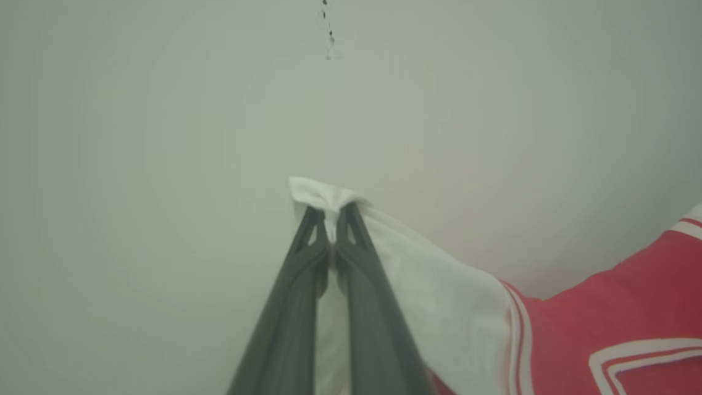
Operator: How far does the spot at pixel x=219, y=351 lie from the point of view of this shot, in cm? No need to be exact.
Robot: Roughly 27 centimetres.
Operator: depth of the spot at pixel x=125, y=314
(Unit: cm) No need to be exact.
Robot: Close to 25 centimetres.
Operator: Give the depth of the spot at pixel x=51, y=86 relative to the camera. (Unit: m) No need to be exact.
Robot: Its depth is about 0.22 metres.
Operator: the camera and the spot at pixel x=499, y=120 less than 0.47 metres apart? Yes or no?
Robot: yes
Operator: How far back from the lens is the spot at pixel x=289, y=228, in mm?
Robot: Looks like 271 millimetres.
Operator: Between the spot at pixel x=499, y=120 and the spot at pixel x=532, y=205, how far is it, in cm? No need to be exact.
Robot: Close to 10 centimetres.
